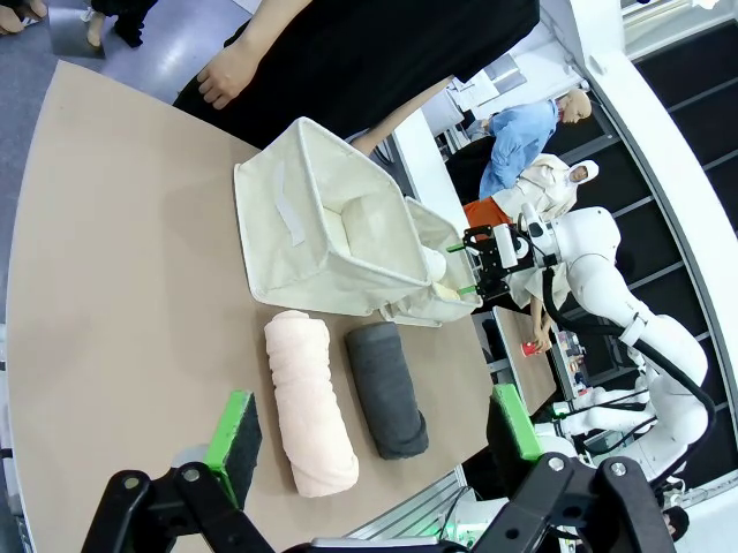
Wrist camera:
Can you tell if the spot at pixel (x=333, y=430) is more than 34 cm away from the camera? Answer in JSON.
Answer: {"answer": true}
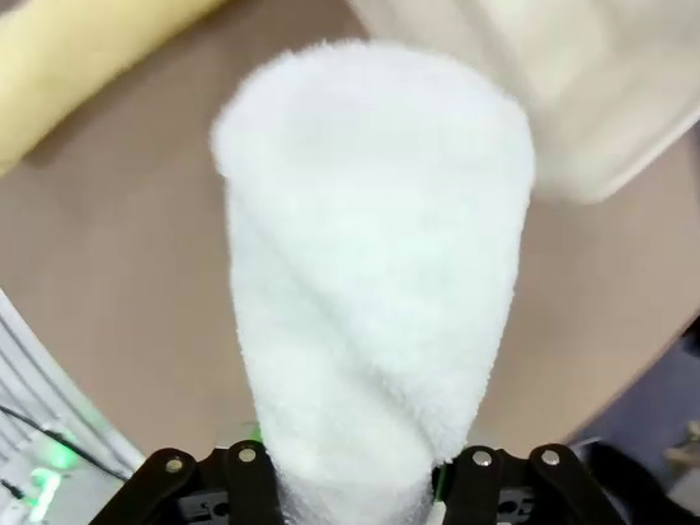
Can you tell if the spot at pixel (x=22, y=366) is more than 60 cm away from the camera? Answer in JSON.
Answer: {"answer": false}
